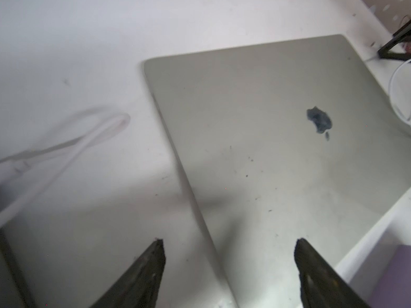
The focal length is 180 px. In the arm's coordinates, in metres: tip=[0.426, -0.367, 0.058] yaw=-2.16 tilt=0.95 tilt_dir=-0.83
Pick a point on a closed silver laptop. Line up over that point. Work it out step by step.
Closed silver laptop: at (276, 146)
Going straight down, the gripper lands at: (214, 245)
Gap right in the picture ≈ 0.055 m
Gap up in the picture ≈ 0.075 m
Picture right, in the arm's axes = (cos(yaw), sin(yaw)) = (cos(-2.16), sin(-2.16)) = (-0.556, -0.831)
Picture up, in the arm's axes = (-sin(yaw), cos(yaw)) = (0.831, -0.556)
Move = gap right * picture right + gap up * picture up = 0.055 * (-0.556, -0.831) + 0.075 * (0.831, -0.556) = (0.032, -0.087) m
Target = tip + move = (0.426, -0.367) + (0.032, -0.087) = (0.458, -0.454) m
Length of the move = sqrt(0.032^2 + (-0.087)^2) = 0.093 m
Lined up to begin with (within 0.02 m)? 0.093 >= 0.02, so no
